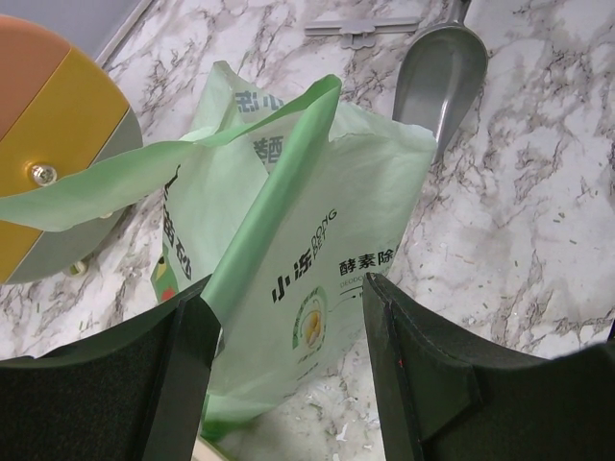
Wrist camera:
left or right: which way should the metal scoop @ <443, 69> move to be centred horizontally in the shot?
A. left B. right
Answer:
A.
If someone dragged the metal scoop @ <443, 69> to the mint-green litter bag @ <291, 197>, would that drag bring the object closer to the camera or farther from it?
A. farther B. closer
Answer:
B.
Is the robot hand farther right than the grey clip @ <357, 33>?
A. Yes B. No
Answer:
B.
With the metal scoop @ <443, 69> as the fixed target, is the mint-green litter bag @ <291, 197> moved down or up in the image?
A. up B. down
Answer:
A.
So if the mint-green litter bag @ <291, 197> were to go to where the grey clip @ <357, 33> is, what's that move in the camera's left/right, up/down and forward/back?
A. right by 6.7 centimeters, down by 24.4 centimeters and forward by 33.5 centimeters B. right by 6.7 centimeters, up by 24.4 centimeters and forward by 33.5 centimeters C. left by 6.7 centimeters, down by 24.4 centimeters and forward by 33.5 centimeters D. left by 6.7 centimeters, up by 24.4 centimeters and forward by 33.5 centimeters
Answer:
B.
